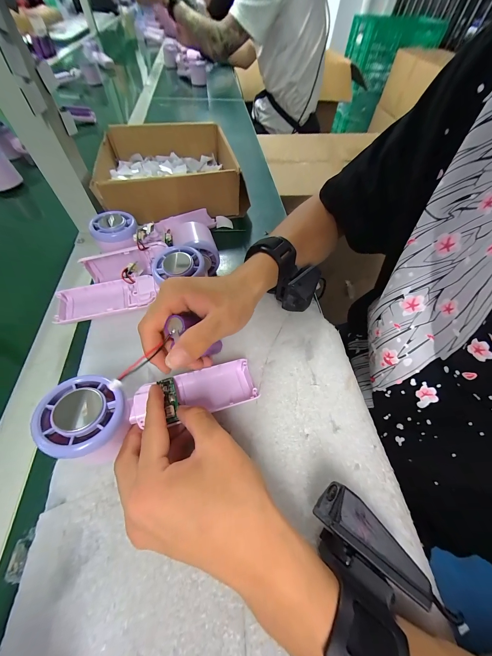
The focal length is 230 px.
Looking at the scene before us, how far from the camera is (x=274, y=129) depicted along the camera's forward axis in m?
1.019

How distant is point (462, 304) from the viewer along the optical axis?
0.604ft

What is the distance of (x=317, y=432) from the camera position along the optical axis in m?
0.211

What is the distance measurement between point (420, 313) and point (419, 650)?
21.8 centimetres

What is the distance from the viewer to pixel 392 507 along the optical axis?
185 millimetres

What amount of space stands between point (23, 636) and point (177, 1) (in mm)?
1323

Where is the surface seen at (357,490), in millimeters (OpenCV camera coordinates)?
(91, 133, 189)

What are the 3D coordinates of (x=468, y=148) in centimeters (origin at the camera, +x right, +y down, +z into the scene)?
(15.7, -12.7, 16.3)

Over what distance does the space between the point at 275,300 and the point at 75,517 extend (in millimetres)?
271

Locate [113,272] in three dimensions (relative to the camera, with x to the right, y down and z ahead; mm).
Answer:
(-177, -74, 309)

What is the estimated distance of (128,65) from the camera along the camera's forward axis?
4.420 ft

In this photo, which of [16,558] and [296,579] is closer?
[296,579]

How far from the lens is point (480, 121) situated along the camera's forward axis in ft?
0.513

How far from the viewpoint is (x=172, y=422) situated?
19.2 centimetres

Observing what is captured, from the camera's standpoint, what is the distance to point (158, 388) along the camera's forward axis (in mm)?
186

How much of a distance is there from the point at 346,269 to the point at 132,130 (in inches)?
29.95

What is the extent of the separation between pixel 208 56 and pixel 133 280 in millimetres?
1110

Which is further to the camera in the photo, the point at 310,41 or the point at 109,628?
the point at 310,41

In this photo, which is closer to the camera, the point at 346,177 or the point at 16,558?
the point at 16,558

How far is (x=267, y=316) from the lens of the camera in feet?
0.929

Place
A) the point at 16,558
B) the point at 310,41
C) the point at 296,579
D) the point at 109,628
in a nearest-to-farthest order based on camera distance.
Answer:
1. the point at 296,579
2. the point at 109,628
3. the point at 16,558
4. the point at 310,41

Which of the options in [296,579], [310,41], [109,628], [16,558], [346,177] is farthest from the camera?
[310,41]

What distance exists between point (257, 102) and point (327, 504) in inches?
53.61
